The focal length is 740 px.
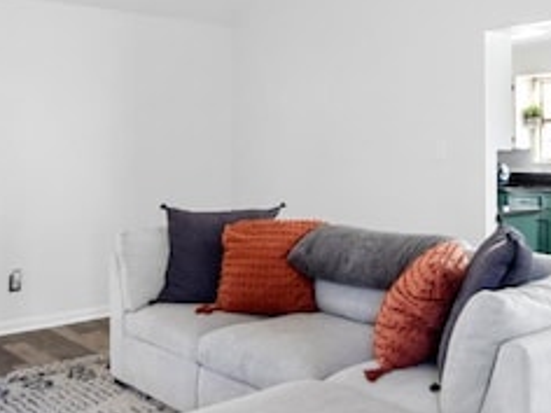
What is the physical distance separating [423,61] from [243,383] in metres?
2.47

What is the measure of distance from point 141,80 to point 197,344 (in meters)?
3.02

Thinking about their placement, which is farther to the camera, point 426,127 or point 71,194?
point 71,194

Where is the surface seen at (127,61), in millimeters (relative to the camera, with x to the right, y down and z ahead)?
(-1102, -1114, 5697)

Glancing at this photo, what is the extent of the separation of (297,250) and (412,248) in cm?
61

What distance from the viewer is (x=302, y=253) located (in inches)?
134

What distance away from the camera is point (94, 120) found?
555 cm

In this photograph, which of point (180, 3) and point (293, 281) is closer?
point (293, 281)

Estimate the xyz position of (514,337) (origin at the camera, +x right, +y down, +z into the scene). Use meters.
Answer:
(0.67, 0.36, 2.00)

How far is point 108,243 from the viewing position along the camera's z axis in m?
5.68

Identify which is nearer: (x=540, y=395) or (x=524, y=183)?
(x=540, y=395)

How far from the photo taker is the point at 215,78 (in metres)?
6.19

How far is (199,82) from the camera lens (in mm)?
6104

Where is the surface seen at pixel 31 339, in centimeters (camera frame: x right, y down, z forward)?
(-154, 84, 504)

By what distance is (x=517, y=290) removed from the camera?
2135 mm

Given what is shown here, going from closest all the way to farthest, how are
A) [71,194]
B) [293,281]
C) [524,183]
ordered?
1. [293,281]
2. [71,194]
3. [524,183]

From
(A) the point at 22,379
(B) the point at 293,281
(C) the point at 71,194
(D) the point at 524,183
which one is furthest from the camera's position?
(D) the point at 524,183

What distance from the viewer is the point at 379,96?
16.0 ft

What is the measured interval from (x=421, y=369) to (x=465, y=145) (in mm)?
2144

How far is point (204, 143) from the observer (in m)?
6.18

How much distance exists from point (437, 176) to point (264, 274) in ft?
5.25

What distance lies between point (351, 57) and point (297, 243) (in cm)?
208

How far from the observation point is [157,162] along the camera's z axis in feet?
19.3
